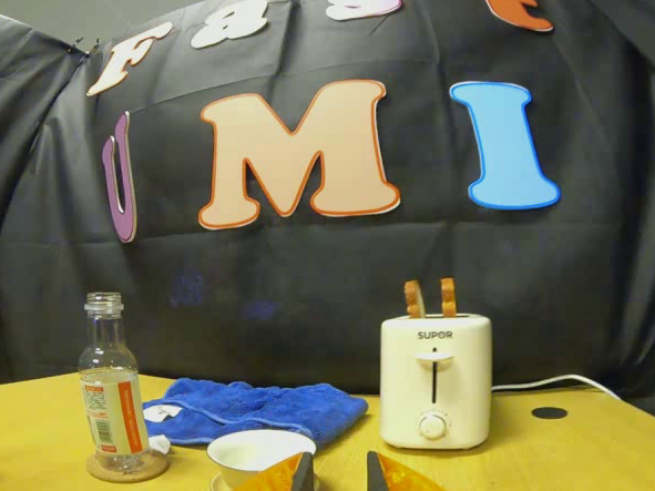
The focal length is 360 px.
z offset point column 246, row 135 from the white toaster @ column 435, row 380 ... 13.2 in
depth reading for the bottle @ column 113, row 388 ... 10.2 in
distance camera to point column 507, row 284 ... 21.0 in
closer one (point column 415, row 451, point column 48, row 225) ... Point column 415, row 451
depth at point column 171, row 275 ... 27.4 in
